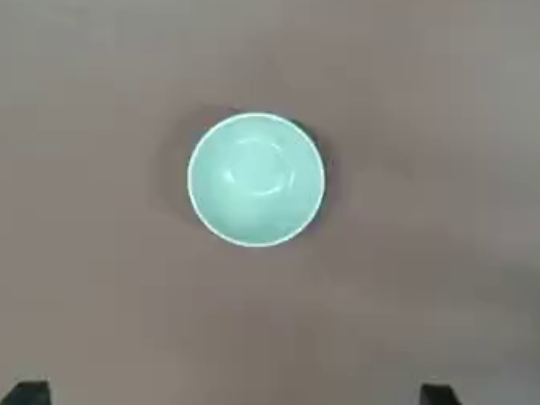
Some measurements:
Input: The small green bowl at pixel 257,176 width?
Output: 0.129 m
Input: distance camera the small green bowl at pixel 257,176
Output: 0.600 m
